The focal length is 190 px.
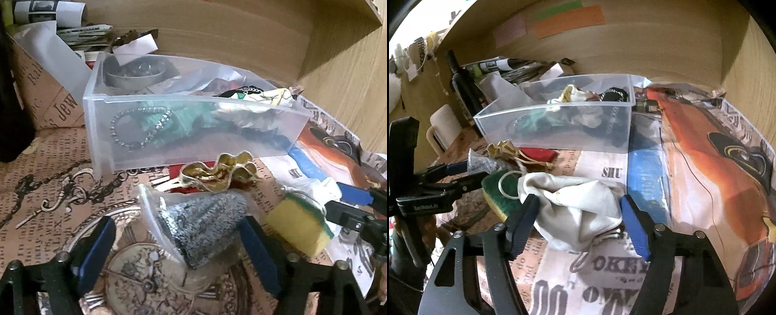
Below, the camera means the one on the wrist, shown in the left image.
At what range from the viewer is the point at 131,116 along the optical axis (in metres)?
0.126

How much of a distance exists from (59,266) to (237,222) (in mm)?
100

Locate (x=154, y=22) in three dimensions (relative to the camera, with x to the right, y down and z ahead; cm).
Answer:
(-7.1, -27.3, 30.5)

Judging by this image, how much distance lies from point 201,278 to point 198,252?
31mm

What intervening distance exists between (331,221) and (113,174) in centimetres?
20.8

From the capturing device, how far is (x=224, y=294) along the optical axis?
0.101 metres

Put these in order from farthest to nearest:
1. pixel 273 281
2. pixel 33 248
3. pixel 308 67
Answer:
1. pixel 308 67
2. pixel 33 248
3. pixel 273 281

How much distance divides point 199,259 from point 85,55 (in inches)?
11.56

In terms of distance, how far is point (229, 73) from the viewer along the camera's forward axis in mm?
315

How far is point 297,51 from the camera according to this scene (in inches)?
16.56

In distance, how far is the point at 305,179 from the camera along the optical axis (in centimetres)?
22.1

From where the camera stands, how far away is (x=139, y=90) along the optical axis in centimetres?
29.0

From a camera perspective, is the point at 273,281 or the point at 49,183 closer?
the point at 273,281

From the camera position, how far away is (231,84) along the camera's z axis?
1.122ft

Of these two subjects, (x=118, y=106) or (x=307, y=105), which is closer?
(x=118, y=106)

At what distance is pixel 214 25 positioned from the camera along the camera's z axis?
13.35 inches

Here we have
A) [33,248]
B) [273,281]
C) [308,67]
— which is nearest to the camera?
[273,281]

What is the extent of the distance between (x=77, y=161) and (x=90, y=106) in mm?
94

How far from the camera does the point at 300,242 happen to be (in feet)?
0.404

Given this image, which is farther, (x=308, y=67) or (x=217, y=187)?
(x=308, y=67)

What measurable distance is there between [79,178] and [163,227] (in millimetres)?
111

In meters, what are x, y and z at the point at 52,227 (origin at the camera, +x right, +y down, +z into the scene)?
(-0.109, 0.054, 0.109)

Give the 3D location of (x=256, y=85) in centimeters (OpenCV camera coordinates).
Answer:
(11.1, -12.6, 30.3)
